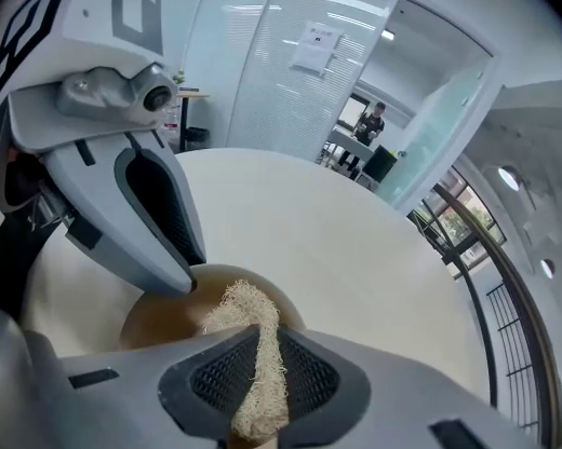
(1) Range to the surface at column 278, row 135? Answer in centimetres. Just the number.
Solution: 148.5
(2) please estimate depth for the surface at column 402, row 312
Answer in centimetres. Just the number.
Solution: 21.1
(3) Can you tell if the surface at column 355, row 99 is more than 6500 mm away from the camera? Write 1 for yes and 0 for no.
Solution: 0
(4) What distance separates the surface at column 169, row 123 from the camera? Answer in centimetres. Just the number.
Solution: 169.9
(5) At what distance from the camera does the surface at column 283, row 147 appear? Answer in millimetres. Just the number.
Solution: 1525
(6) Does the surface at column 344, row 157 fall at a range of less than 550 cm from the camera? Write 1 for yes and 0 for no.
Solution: 1
